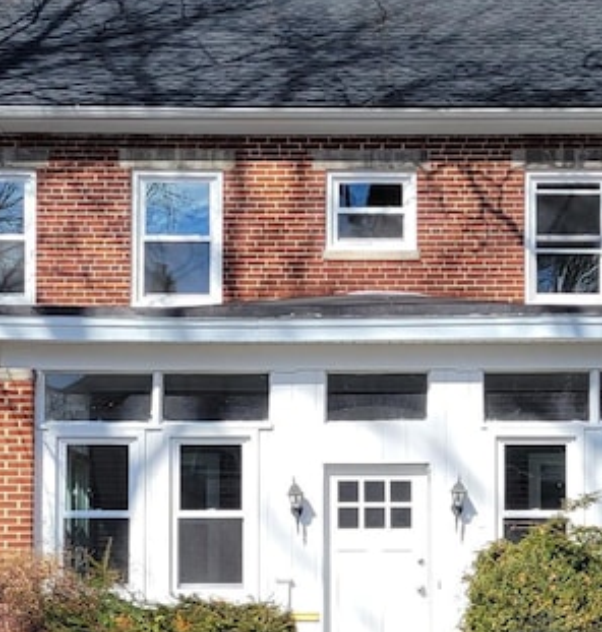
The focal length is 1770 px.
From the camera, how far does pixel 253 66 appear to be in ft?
65.7

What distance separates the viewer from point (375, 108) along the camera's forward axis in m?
19.0

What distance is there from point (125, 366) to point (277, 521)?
1.87 m

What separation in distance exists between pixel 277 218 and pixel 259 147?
32.5 inches

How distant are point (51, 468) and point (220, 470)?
1.45 metres

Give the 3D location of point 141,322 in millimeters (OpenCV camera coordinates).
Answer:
(-1332, 51, 14808)

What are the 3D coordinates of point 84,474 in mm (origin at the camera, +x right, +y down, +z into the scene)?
(-1882, 1378, 15439)

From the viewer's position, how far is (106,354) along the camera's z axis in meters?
15.3

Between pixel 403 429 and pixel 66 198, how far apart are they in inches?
236

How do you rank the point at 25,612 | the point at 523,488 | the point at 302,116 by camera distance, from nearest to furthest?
the point at 25,612 < the point at 523,488 < the point at 302,116

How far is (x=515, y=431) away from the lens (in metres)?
15.3

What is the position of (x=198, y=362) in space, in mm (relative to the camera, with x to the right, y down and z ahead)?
(-885, 403, 15299)

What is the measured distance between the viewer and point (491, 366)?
15.2 meters

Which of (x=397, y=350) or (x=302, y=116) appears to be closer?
(x=397, y=350)

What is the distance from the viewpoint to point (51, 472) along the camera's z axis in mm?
15317

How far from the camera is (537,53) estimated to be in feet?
66.4

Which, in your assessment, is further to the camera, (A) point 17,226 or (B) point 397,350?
(A) point 17,226

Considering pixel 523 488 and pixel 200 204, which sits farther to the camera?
pixel 200 204

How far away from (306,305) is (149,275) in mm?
4679

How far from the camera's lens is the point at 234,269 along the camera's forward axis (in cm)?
1943

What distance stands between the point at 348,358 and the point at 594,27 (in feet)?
25.0

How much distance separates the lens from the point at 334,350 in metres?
15.1

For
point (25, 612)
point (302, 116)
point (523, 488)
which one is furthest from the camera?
point (302, 116)
